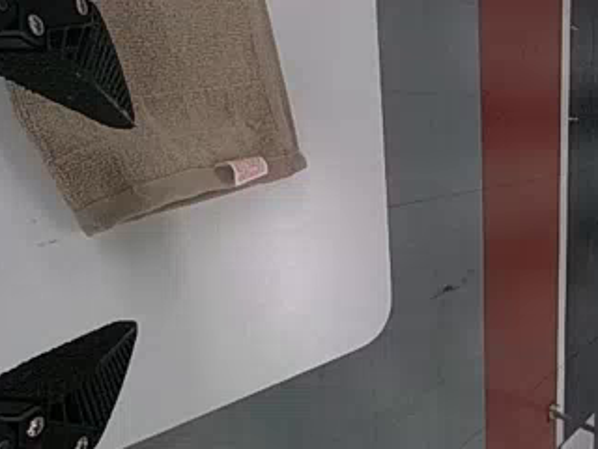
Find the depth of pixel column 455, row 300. 1873mm.
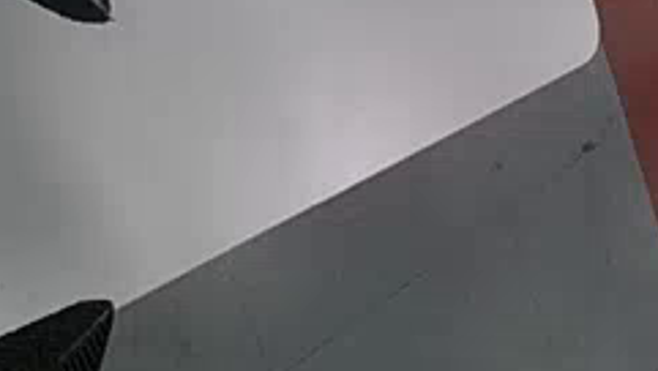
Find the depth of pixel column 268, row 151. 289mm.
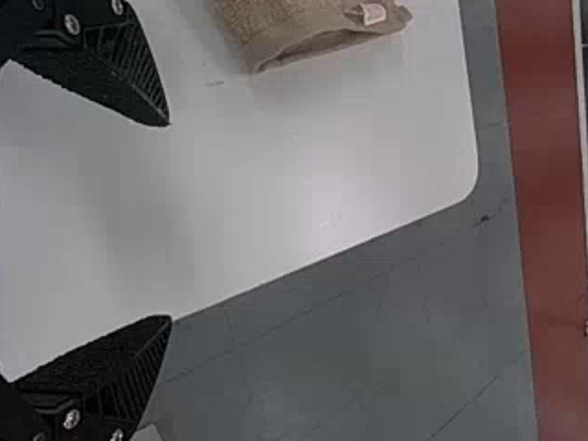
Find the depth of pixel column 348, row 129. 314mm.
